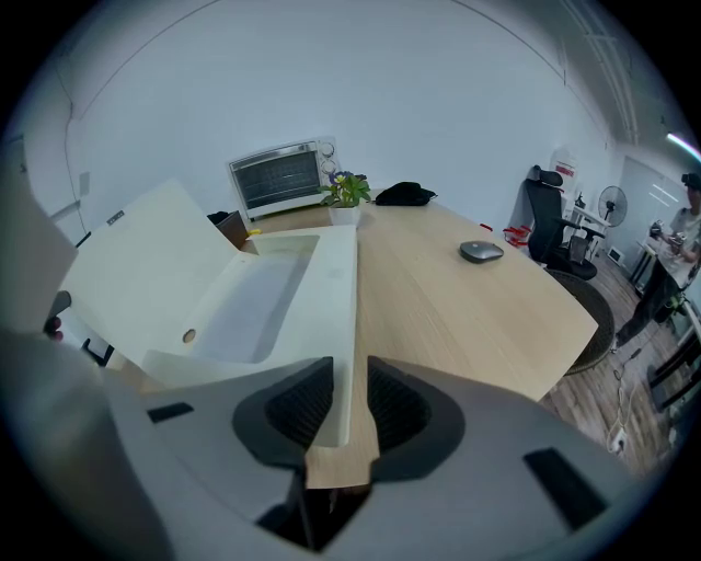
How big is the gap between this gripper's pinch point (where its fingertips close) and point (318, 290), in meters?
0.068

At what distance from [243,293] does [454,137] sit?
4.130 feet

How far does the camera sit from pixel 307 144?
1.559 ft

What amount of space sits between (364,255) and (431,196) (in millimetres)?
626

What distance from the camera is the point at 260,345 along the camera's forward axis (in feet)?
0.514

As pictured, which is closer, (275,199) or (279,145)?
(279,145)

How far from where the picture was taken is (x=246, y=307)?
200 millimetres

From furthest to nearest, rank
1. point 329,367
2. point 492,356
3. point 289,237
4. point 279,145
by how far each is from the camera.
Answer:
point 279,145 > point 289,237 > point 492,356 > point 329,367

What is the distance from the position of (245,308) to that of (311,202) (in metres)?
0.547

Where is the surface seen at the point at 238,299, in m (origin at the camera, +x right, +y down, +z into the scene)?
(-0.162, 0.032, 0.211)

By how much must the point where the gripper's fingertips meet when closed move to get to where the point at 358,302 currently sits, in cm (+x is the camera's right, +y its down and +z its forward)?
(1.9, -1.8, 12.0)

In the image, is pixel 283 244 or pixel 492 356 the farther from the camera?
pixel 283 244

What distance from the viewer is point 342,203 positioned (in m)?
0.371

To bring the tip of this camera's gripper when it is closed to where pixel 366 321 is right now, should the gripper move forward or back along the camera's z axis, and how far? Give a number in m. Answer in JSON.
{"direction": "forward", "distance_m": 0.094}

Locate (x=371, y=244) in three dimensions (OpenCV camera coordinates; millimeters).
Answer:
(48, -72, 356)

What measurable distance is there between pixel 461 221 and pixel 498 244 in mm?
151

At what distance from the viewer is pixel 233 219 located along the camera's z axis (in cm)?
40.6

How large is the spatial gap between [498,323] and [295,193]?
71.5cm

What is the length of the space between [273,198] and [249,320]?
0.581m

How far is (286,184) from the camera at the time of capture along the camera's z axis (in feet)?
1.871

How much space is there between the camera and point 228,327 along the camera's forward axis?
0.173 metres

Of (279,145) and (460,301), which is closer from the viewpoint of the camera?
(460,301)

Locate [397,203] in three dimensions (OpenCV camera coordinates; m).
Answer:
(0.178, -0.282, 0.583)

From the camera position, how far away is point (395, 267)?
0.922ft

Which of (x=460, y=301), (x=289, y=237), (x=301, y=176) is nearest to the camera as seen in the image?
(x=460, y=301)

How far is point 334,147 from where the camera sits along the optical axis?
502 millimetres

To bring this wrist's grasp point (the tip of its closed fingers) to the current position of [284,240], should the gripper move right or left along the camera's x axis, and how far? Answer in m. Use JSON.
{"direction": "left", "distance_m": 0.114}
